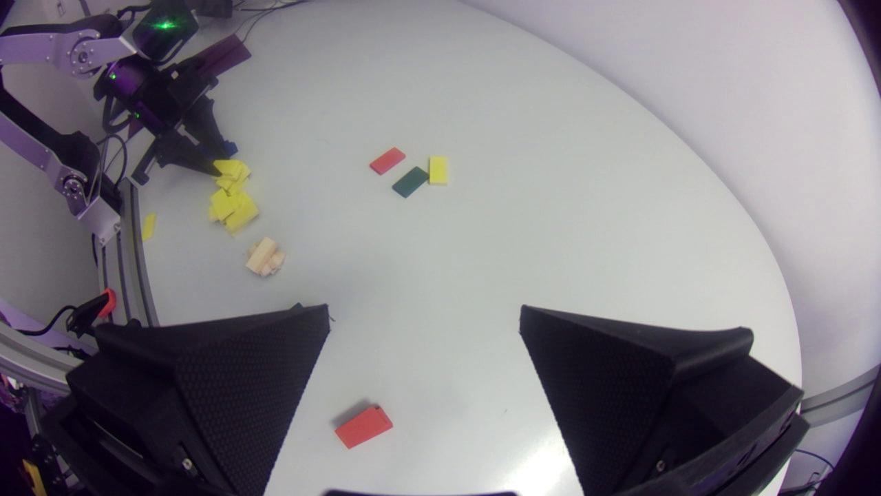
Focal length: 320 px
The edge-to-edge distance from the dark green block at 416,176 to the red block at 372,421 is 0.22m.
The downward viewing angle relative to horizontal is 63°.
